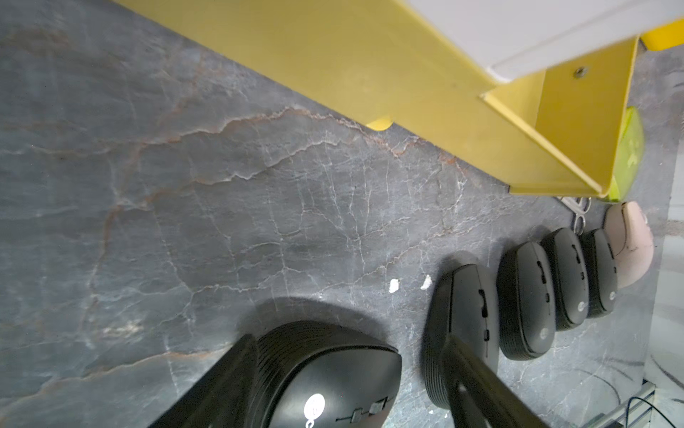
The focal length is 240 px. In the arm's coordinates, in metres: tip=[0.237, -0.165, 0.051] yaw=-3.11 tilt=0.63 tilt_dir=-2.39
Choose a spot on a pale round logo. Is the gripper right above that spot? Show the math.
Pale round logo: at (314, 407)
Where the gripper would land: (311, 305)
Gap right in the image ≈ -0.011 m
Gap up in the image ≈ -0.027 m
Image right, in the arm's axes = (cos(yaw), sin(yaw)) = (cos(-3.11), sin(-3.11)) = (-1.000, -0.032)
Image up, in the arm's axes = (-sin(yaw), cos(yaw)) = (0.032, -1.000)
Move = gap right × image right + gap up × image up = -0.011 × (-1.000, -0.032) + (-0.027) × (0.032, -1.000) = (0.010, 0.027) m
New position = tip + move = (0.237, -0.165) + (0.010, 0.027) = (0.247, -0.138) m
Length of the move = √(0.010² + 0.027²) = 0.029 m
Lined up (within 0.02 m)? 0.029 ≥ 0.02, so no
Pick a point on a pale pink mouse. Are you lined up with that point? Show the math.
Pale pink mouse: at (630, 245)
Where the gripper would land: (311, 305)
Gap right in the image ≈ 0.385 m
Gap up in the image ≈ -0.003 m
Image right, in the arm's axes = (cos(yaw), sin(yaw)) = (cos(-3.11), sin(-3.11)) = (-1.000, -0.032)
Image up, in the arm's axes = (-sin(yaw), cos(yaw)) = (0.032, -1.000)
Move = gap right × image right + gap up × image up = 0.385 × (-1.000, -0.032) + (-0.003) × (0.032, -1.000) = (-0.385, -0.009) m
New position = tip + move = (0.237, -0.165) + (-0.385, -0.009) = (-0.148, -0.174) m
Length of the move = √((-0.385)² + (-0.009)²) = 0.385 m
Lined up (within 0.02 m)? 0.385 ≥ 0.02, so no
